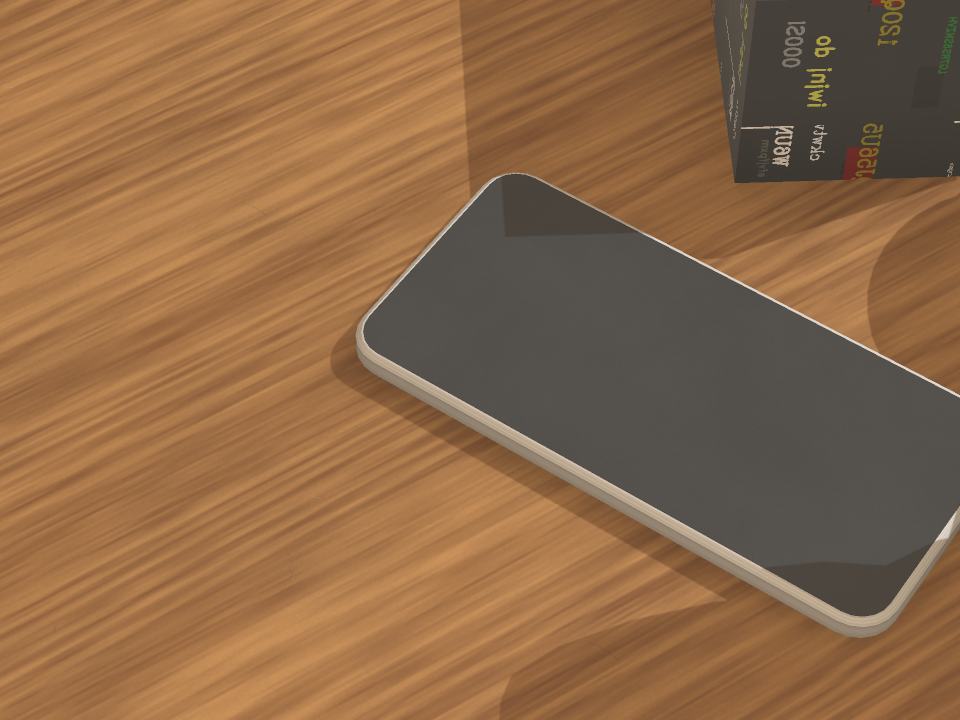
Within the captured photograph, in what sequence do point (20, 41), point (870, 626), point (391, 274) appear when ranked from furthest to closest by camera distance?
point (20, 41)
point (391, 274)
point (870, 626)

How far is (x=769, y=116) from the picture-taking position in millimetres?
742

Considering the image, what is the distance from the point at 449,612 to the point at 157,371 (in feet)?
0.35

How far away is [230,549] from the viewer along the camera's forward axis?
689 mm

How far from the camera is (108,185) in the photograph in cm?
76.2

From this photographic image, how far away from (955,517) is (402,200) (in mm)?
178

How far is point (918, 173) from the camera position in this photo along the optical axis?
76.3 cm

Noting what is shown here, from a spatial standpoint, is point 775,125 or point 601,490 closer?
point 601,490

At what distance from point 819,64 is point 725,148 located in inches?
2.09

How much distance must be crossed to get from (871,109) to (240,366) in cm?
18.2

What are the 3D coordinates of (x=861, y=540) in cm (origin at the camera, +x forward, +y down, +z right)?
(68.2, 4.5, 9.4)

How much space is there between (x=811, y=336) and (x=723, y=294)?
2.6cm

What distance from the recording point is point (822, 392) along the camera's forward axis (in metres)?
0.71

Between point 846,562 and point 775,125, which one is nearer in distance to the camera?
point 846,562

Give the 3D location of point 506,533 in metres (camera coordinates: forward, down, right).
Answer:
(0.693, 0.043, 0.007)

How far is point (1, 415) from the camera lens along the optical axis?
714 millimetres

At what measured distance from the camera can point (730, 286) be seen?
2.398ft

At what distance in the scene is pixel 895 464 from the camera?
69.6 centimetres

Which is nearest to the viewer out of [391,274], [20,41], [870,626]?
[870,626]

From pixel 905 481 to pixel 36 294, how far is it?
235mm

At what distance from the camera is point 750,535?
0.68 metres

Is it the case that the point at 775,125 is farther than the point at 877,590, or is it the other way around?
the point at 775,125

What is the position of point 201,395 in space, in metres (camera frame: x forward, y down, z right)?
(0.718, 0.009, -0.072)
